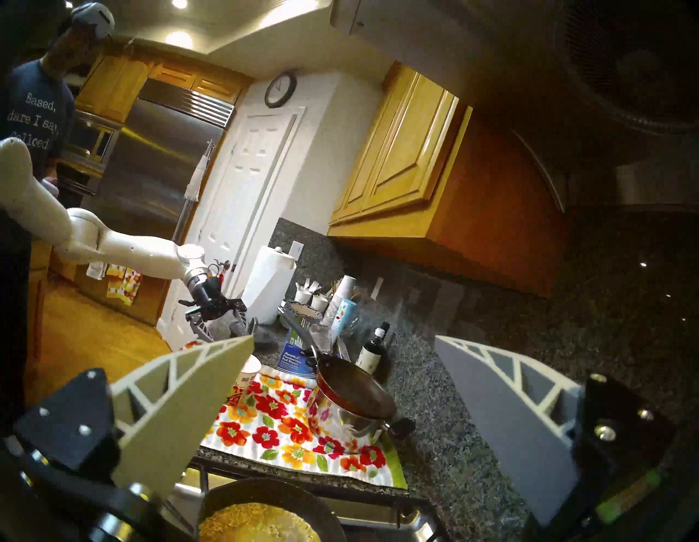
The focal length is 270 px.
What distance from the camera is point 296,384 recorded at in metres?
0.716

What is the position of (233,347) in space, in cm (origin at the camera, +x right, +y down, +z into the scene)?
(-4.1, 2.9, 9.4)

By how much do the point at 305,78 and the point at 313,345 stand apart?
194.0 cm

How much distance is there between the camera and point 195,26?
1.720 metres

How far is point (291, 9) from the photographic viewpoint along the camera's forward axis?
130.1 cm

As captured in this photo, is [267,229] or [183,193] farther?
[183,193]

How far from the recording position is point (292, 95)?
1818mm

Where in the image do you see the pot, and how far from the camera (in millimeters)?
(234,495), 248 millimeters

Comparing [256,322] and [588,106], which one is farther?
[256,322]

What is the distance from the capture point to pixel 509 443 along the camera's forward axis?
0.064m

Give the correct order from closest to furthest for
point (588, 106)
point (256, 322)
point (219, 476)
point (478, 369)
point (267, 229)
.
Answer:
point (478, 369)
point (588, 106)
point (219, 476)
point (256, 322)
point (267, 229)

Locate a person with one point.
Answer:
(37, 106)

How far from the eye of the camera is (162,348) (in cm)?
201.0

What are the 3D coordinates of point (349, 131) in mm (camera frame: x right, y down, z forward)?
(26, -886, 1663)

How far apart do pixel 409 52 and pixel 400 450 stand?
79.3 centimetres

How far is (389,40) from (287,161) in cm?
149.9

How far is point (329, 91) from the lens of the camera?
5.308 ft

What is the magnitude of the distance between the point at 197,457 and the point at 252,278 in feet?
2.392

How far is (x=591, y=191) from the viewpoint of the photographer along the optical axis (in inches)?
14.48
